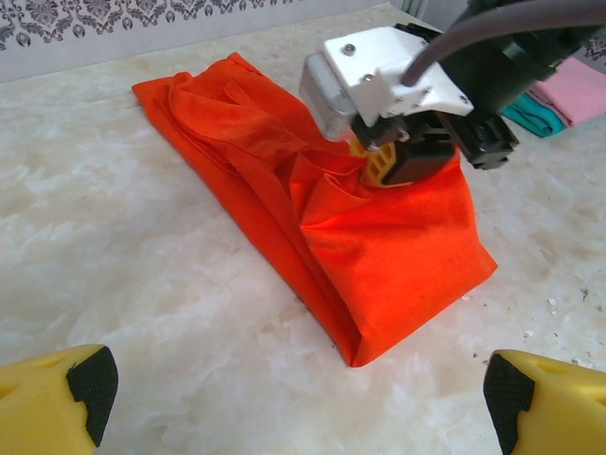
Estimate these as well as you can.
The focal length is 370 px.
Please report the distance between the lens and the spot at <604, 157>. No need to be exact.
19 in

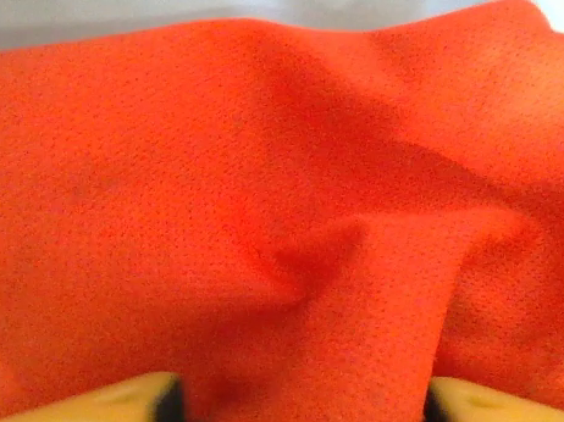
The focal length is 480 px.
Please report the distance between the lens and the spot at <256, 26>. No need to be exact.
4 in

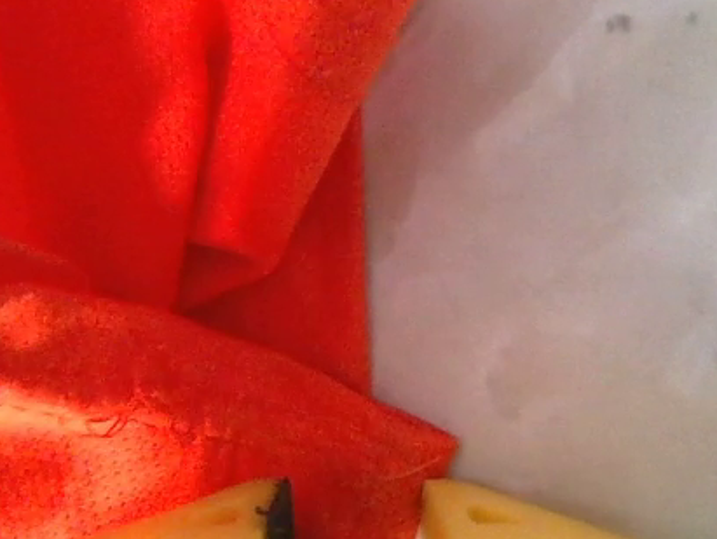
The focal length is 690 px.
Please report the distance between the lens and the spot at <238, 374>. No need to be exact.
4 in

